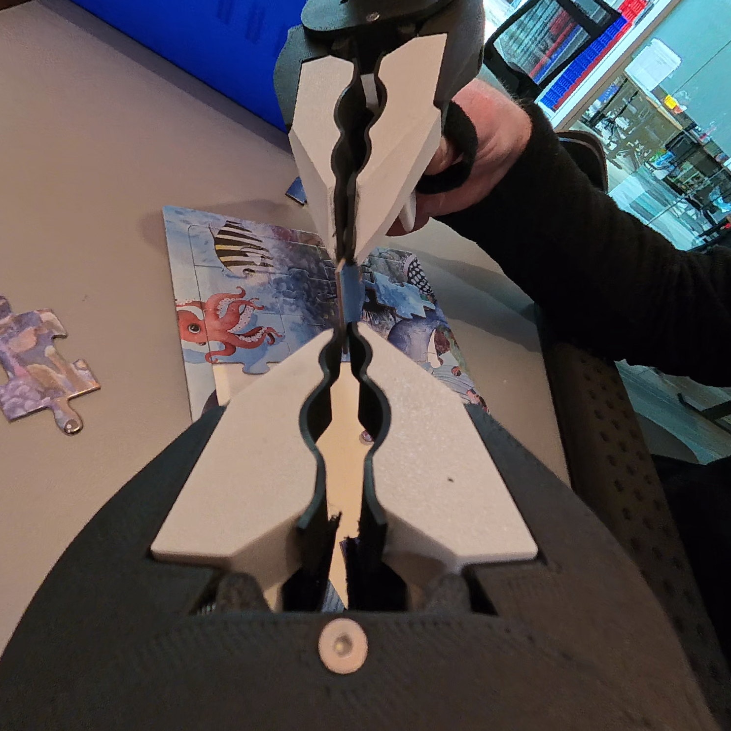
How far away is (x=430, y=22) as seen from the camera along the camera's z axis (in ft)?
0.55

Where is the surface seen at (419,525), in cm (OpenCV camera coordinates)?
(0.9, 2.8, 6.8)

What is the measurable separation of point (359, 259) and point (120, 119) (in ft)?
0.80

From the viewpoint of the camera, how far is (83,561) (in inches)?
2.35

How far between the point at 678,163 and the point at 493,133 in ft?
15.90

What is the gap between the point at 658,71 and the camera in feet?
11.70

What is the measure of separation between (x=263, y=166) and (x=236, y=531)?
0.33 m

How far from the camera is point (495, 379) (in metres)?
0.34

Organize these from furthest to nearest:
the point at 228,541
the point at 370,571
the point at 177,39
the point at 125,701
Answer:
the point at 177,39, the point at 370,571, the point at 228,541, the point at 125,701

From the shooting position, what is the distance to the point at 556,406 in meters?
0.36

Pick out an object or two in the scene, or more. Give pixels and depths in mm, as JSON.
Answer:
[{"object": "perforated chair", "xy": [605, 435], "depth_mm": 343}, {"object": "partly built puzzle", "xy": [241, 302], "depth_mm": 238}]

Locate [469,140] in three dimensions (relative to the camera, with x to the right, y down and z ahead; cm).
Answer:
(5.1, -11.1, 20.2)

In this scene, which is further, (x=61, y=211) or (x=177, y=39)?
(x=177, y=39)

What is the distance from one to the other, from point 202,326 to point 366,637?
197mm

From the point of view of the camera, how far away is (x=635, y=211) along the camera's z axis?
13.452 feet

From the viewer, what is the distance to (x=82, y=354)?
0.578 ft

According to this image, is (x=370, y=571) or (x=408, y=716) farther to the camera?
(x=370, y=571)

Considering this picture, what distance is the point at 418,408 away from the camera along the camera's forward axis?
9.5cm
